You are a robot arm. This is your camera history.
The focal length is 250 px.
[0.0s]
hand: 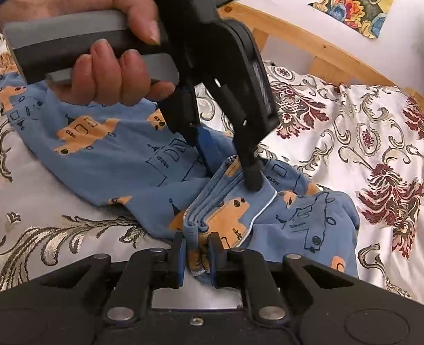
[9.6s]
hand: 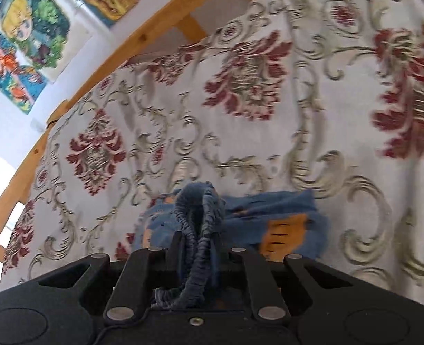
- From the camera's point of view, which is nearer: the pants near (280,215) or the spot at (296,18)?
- the pants near (280,215)
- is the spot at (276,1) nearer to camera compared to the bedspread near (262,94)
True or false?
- false
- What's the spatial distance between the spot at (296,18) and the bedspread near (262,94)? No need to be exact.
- roughly 131 mm
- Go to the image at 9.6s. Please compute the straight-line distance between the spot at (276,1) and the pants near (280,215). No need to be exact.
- roughly 408 mm
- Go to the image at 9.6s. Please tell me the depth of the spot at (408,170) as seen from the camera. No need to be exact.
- roughly 156 mm
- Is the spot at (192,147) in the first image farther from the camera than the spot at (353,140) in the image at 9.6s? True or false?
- true
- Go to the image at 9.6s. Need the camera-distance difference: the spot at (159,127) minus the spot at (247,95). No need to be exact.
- roughly 141 mm
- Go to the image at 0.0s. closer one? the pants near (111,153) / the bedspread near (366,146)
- the pants
